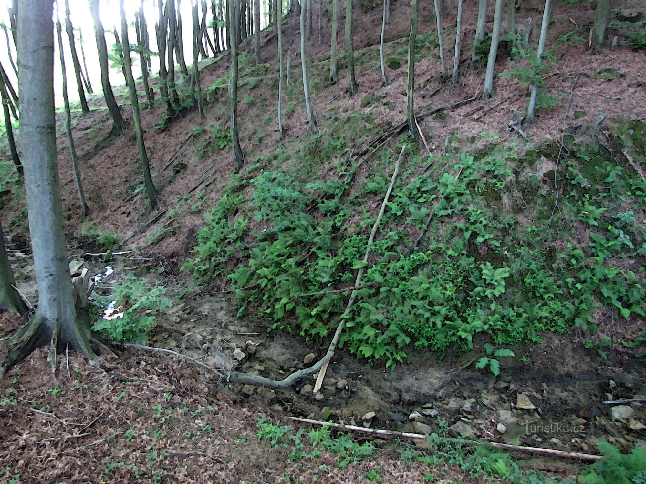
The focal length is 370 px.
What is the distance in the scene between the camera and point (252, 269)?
8492 millimetres

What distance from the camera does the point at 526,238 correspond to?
23.1ft

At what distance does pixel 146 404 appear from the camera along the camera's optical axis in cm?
459

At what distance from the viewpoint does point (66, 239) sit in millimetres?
13461

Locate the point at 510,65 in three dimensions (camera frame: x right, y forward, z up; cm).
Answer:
(500, 991, 472)

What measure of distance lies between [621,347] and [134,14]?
26127mm

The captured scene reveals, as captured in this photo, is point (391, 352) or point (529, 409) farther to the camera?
point (391, 352)

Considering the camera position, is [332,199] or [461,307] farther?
[332,199]

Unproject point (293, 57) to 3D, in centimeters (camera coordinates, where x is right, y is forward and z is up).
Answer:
(-134, 1691, 838)

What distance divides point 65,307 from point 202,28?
66.2 feet

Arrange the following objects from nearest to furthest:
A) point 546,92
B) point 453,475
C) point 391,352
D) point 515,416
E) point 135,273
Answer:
1. point 453,475
2. point 515,416
3. point 391,352
4. point 546,92
5. point 135,273

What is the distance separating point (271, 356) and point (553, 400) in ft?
15.0

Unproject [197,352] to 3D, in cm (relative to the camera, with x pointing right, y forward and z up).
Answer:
(-219, 647, -193)

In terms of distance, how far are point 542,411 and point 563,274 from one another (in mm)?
2560

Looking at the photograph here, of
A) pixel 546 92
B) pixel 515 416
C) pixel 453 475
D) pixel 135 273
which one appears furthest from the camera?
pixel 135 273

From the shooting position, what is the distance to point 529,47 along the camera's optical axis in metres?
8.37

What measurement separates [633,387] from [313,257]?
5.83 m

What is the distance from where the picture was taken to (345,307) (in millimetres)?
7254

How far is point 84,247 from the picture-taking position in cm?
1233

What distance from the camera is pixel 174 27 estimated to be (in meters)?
17.5

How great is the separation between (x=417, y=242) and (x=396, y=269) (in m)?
0.73

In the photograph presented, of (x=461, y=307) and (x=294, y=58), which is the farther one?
(x=294, y=58)

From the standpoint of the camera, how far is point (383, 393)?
5875 mm
